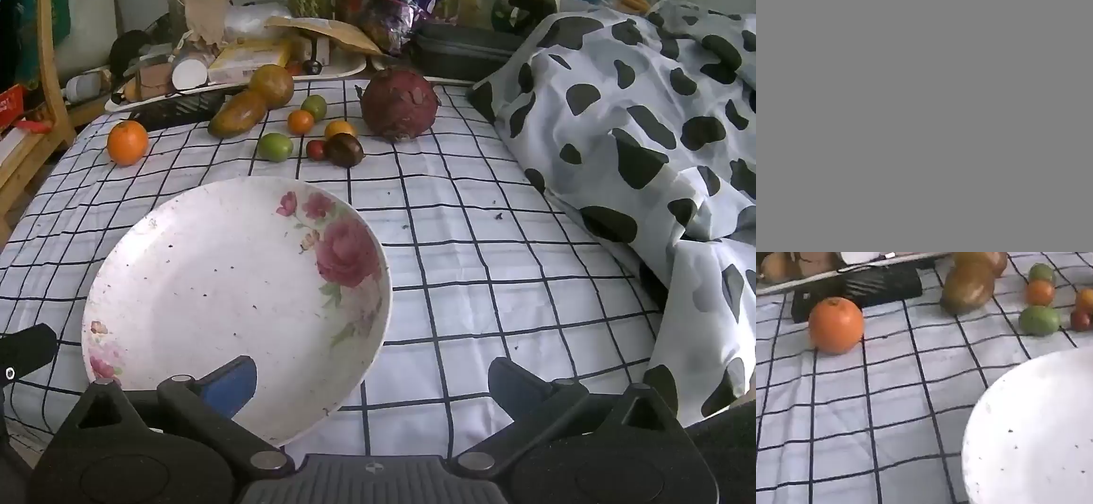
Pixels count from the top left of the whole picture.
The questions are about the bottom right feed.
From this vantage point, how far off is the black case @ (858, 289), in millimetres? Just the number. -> 438
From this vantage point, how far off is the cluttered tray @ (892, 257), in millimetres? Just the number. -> 481
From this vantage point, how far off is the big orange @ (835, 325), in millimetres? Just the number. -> 351
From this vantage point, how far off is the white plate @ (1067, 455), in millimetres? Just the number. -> 270
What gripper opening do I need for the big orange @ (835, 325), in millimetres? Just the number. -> 50
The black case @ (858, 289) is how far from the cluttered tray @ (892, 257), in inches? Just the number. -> 3.0
